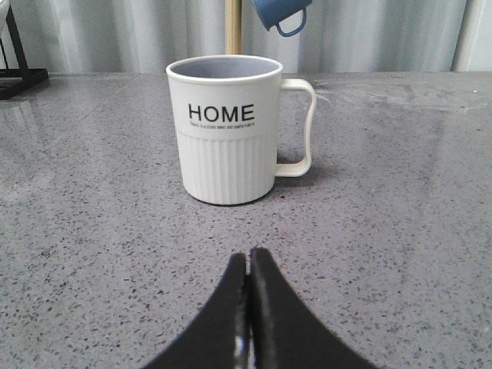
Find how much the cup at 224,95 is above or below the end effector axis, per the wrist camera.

up: 3.7cm

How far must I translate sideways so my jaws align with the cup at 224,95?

left: 1.3cm

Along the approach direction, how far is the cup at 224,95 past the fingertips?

13.1cm

